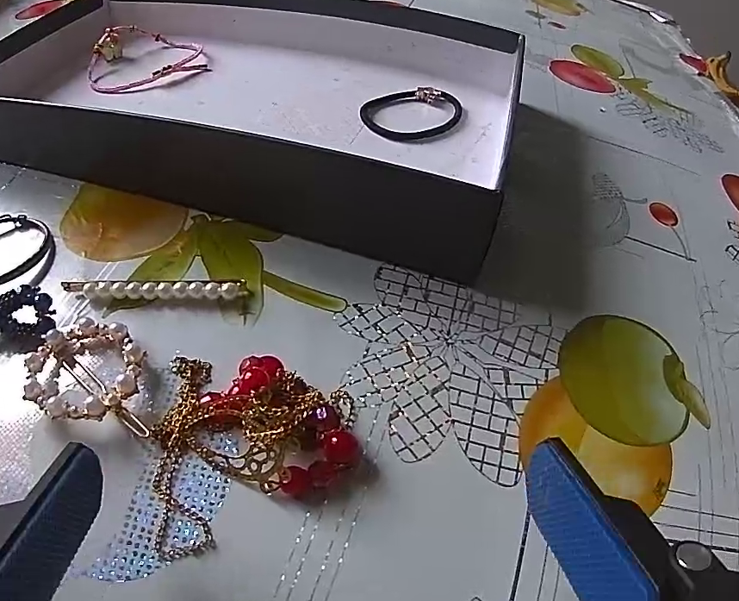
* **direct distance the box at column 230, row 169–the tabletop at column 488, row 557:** 150 mm
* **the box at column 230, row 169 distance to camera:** 180 mm
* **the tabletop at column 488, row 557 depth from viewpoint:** 126 mm
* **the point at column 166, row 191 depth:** 198 mm
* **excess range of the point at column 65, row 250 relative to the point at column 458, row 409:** 27 mm
